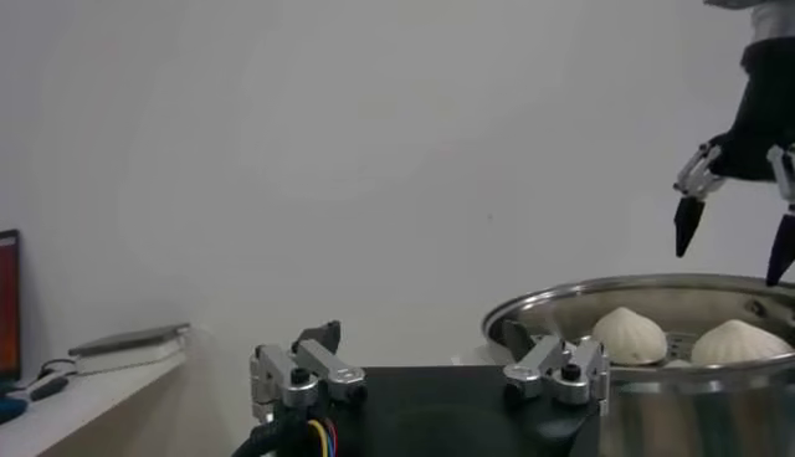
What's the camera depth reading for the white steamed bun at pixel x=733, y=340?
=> 354 millimeters or so.
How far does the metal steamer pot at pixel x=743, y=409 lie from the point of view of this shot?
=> It's roughly 247 millimeters from the lens.
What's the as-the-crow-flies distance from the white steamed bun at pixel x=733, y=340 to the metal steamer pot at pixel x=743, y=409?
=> Around 135 millimeters.
